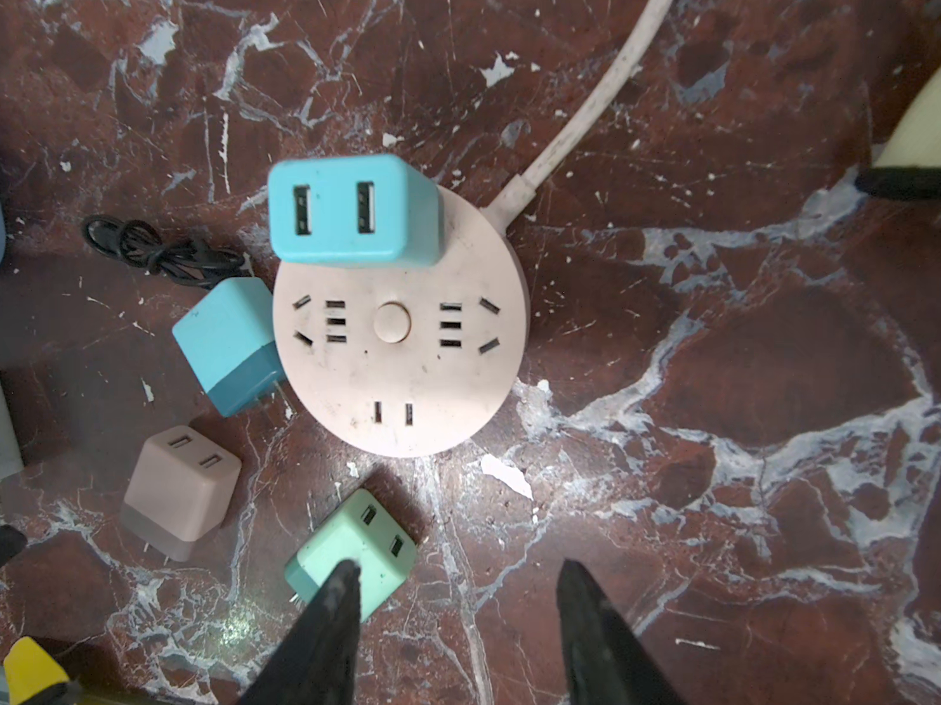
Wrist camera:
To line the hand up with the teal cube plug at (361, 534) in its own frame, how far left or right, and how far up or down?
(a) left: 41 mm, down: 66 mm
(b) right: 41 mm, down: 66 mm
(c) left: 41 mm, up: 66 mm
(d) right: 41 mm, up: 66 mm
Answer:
a
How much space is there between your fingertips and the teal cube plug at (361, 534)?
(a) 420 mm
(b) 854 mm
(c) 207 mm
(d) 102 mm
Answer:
d
